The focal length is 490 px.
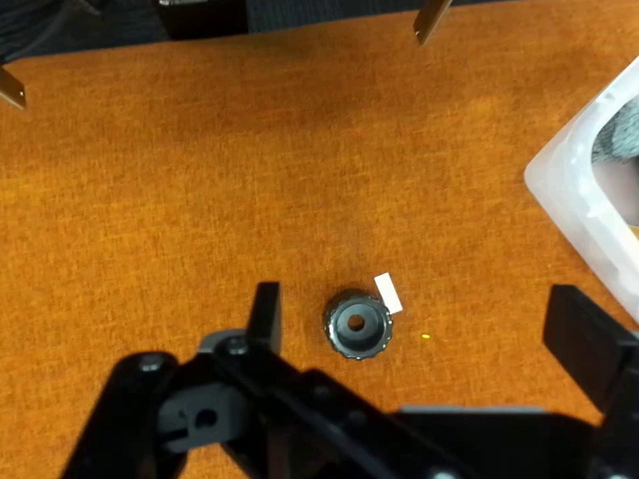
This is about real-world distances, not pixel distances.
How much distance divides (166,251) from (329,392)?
0.359m

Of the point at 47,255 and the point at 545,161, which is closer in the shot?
the point at 545,161

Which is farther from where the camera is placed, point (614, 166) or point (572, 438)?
point (614, 166)

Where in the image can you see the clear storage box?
(619,246)

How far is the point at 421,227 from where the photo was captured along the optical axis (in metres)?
0.443

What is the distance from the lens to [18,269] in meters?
0.416

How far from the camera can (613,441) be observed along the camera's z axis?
77 mm

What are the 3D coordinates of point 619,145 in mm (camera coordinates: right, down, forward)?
(252, -79, 408)

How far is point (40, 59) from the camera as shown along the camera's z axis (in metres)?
0.427

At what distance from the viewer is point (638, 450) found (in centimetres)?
7.5

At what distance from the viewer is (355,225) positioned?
43.8cm

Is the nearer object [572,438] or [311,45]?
[572,438]

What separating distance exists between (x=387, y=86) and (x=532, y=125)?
0.458ft

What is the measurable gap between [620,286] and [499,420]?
37.5cm

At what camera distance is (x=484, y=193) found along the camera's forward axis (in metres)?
0.446

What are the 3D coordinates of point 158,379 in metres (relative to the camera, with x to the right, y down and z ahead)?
(-0.033, 0.029, 0.102)

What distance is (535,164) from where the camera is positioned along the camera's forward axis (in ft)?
1.301

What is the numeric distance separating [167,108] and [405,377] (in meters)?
0.320
